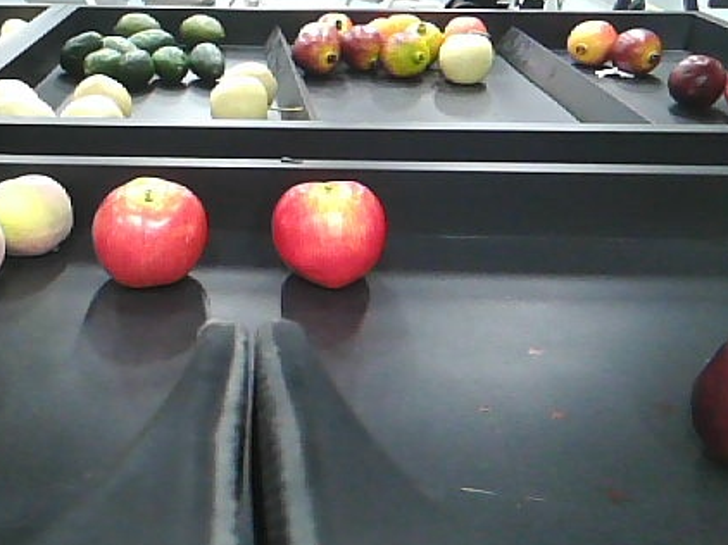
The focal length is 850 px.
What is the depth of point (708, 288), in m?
0.737
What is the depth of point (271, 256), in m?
0.797
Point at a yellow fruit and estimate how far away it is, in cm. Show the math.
Position in the image: (33, 207)
Opposite edges: (13, 177), (51, 249)
Size in pixels = √((51 - 13)² + (249 - 177)²) = 81 px
Physical size ≈ 7.4 cm
Depth = focal length · physical size / size in pixels = 850 · 7.4 / 81 = 77.7 cm
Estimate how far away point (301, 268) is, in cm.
71.9
